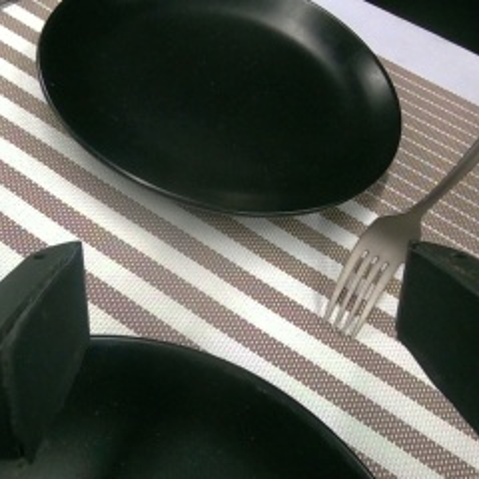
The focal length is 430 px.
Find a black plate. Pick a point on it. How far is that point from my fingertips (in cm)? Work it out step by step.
Where the fingertips would meet: at (237, 267), depth ≈ 11.4 cm
Black plate: at (216, 102), depth ≈ 26.1 cm
Forward = object depth - fingertip depth = 26.1 - 11.4 = 14.7 cm
Right of the fingertips ≈ 0.0 cm
Down from the fingertips ≈ -9.0 cm
Distance = √(forward² + right² + down²) = √(14.7² + 0.0² + (-9.0)²) = 17.2 cm
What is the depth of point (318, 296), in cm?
21.2
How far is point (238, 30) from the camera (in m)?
0.298
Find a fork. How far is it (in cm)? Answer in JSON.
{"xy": [384, 240], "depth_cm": 21.9}
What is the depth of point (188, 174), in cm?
22.3
